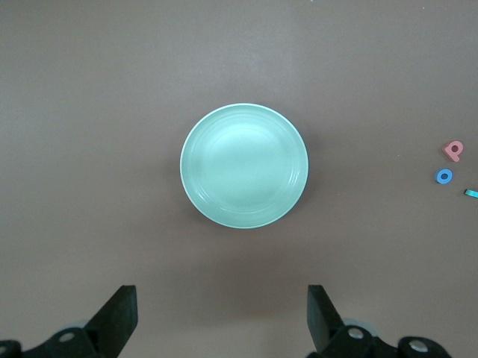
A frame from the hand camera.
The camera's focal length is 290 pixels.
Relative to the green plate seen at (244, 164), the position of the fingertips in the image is lower.
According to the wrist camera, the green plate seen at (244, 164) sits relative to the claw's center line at 64 mm up.
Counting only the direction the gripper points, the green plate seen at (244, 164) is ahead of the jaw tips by 308 mm.
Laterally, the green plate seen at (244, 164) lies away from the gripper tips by 15 mm to the right.
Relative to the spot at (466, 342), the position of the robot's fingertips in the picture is higher.
